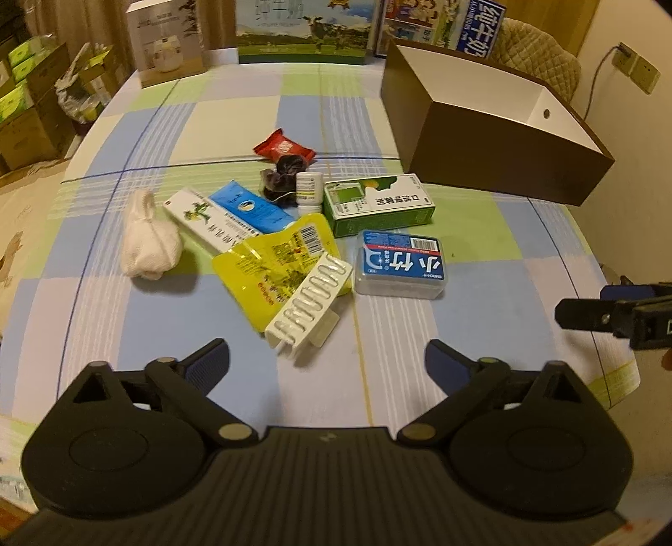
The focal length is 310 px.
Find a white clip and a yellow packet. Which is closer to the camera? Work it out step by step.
White clip: pixel (304, 319), depth ≈ 22.5 cm
Yellow packet: pixel (262, 270), depth ≈ 25.8 cm
Depths: 22.5 < 25.8
Closer to the camera: white clip
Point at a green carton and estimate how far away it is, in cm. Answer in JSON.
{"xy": [379, 201], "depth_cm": 31.4}
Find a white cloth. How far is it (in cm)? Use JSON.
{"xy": [150, 243], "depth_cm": 23.2}
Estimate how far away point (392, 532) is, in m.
0.04
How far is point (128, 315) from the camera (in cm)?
25.2
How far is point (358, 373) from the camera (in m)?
0.25
